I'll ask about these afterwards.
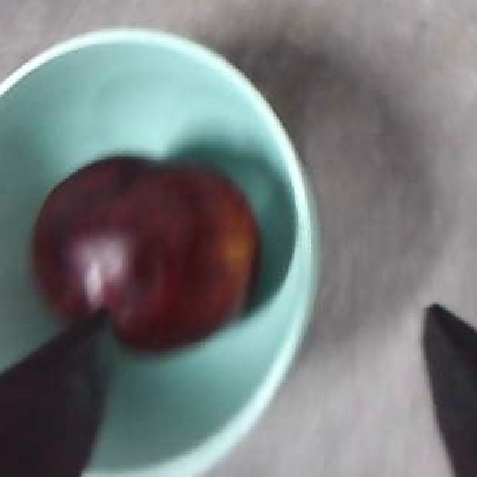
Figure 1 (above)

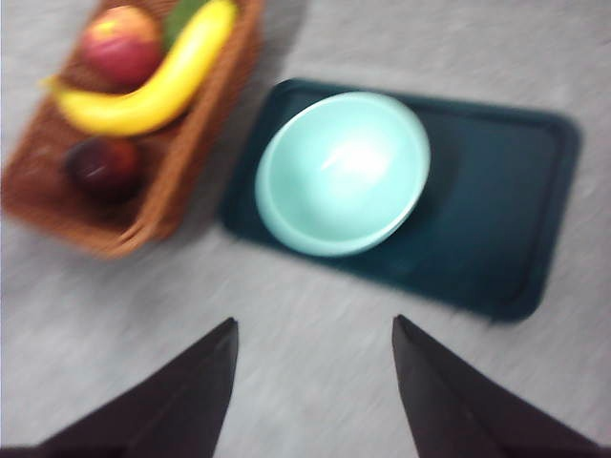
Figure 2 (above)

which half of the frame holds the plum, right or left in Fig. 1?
left
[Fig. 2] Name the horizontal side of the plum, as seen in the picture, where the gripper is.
right
